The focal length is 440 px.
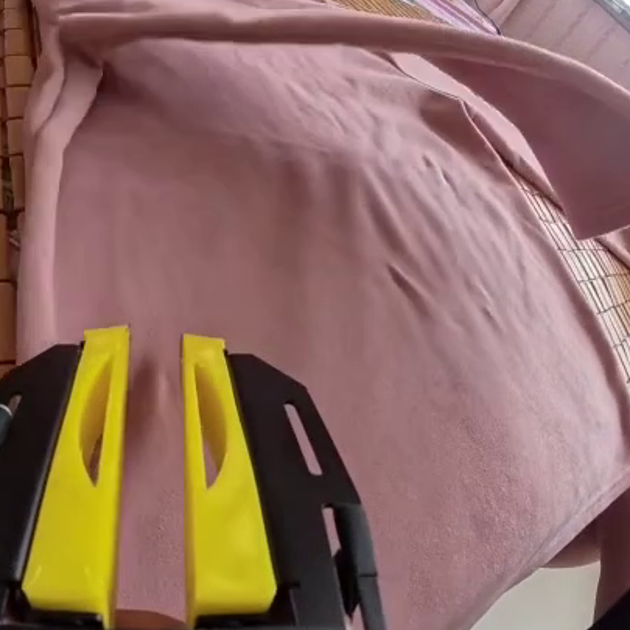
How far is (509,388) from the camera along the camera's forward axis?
0.36 metres

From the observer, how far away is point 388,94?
49.7 cm

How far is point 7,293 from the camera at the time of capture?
0.19 m

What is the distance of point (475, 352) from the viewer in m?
0.35

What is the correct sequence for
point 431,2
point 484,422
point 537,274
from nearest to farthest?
point 484,422
point 537,274
point 431,2

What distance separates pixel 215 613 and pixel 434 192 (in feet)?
1.43

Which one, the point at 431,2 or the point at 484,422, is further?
the point at 431,2

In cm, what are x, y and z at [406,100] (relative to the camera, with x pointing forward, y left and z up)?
(51.4, -12.6, 25.9)

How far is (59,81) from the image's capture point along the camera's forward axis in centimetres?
24.3

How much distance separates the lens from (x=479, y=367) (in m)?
0.35

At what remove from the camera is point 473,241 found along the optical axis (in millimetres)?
430

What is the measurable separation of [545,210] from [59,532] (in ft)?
2.46

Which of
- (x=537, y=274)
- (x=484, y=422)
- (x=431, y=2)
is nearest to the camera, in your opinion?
(x=484, y=422)

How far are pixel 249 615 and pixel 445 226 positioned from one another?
39.8 centimetres

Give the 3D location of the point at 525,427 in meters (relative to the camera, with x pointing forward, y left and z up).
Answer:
(0.347, -0.178, -0.087)

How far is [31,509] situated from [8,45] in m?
0.42

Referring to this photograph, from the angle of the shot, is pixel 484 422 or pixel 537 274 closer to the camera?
pixel 484 422

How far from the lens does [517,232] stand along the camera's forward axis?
49.9 centimetres

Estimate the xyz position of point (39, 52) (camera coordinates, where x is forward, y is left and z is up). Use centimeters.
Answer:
(29.0, 22.3, 24.1)

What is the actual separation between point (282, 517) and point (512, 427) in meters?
0.31

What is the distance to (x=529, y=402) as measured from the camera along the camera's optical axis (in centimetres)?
36.5

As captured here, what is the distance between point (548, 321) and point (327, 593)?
45.5 centimetres
